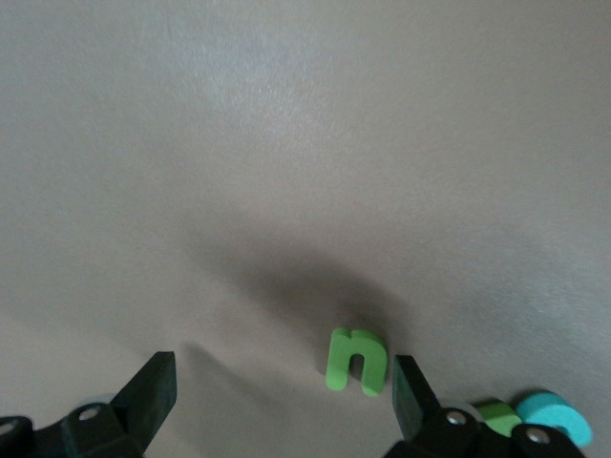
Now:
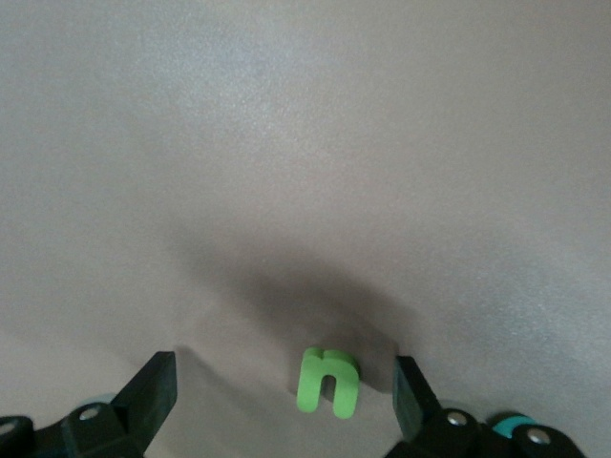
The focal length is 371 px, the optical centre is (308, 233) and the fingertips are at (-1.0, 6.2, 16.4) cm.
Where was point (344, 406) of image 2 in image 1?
[372, 384]
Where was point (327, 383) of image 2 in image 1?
[355, 361]
